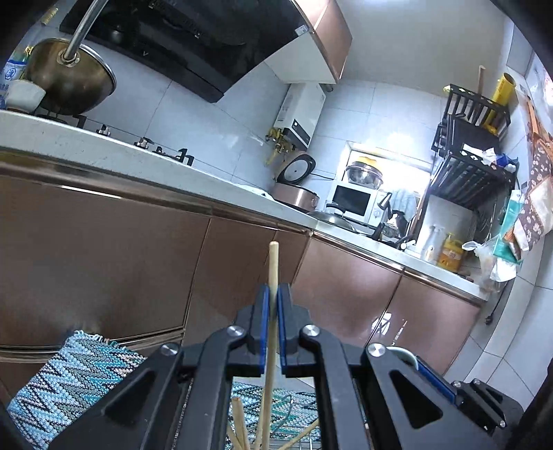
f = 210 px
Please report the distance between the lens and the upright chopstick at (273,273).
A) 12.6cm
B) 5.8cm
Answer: A
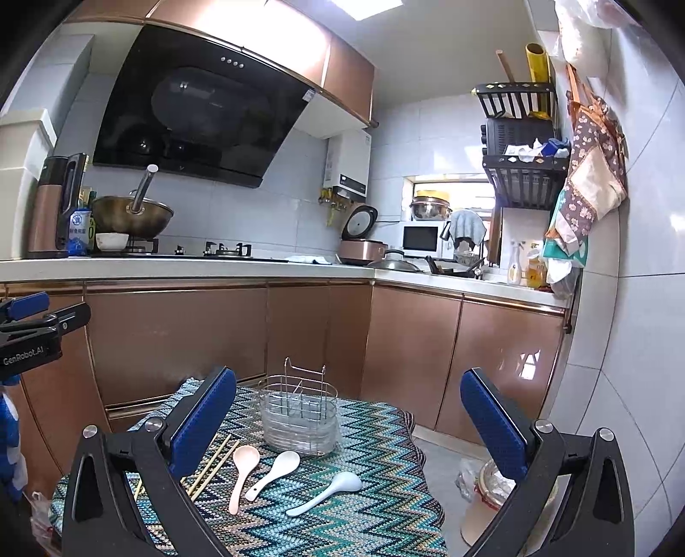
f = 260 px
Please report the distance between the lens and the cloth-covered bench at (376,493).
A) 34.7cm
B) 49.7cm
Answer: A
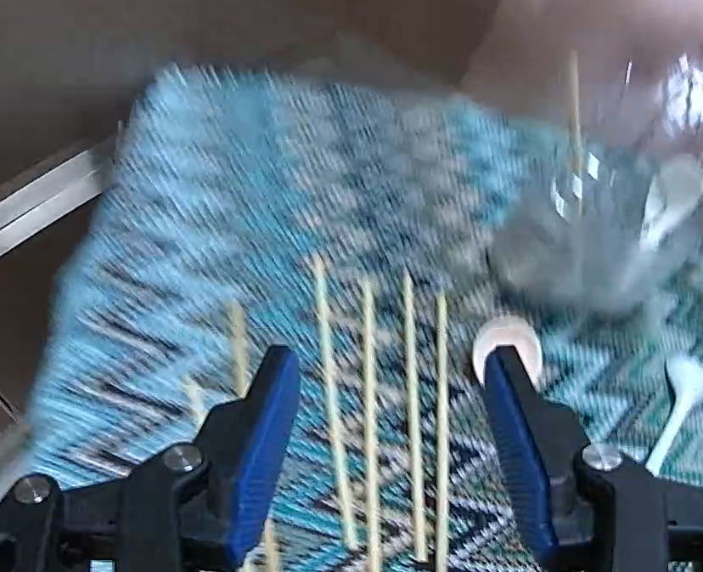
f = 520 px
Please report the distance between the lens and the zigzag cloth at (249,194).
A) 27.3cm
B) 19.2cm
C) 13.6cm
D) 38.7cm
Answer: D
